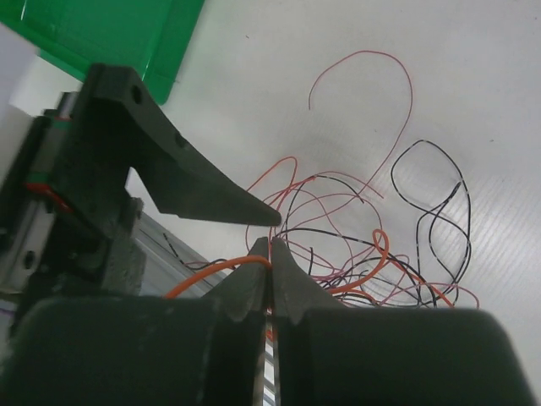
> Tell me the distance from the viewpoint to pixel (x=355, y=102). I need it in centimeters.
34.2 centimeters
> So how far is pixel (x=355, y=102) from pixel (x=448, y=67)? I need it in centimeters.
9.0 centimeters
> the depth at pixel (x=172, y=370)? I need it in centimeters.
3.0 centimeters
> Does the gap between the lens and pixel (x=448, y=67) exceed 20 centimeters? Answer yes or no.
yes
